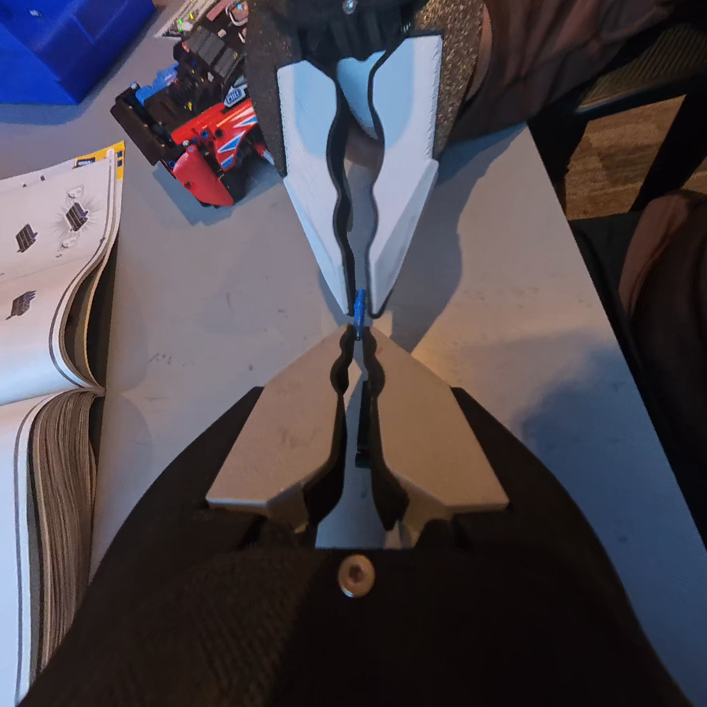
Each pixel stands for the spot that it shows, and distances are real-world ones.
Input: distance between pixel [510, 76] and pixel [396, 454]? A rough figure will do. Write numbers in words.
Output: Twenty-five centimetres.
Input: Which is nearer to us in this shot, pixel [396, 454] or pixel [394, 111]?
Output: Pixel [396, 454].
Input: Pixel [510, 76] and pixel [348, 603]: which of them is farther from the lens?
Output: Pixel [510, 76].
